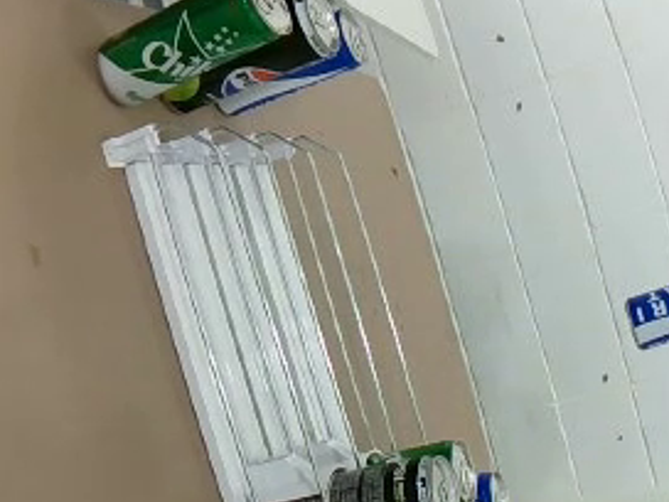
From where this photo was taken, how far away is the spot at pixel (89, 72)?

around 23.1 in

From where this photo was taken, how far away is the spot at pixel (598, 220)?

around 64.9 in

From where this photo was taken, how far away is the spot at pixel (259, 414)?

around 26.0 in

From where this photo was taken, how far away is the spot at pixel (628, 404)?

around 65.5 in

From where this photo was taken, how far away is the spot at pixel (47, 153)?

around 20.6 in

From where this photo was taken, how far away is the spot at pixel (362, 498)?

around 22.0 in

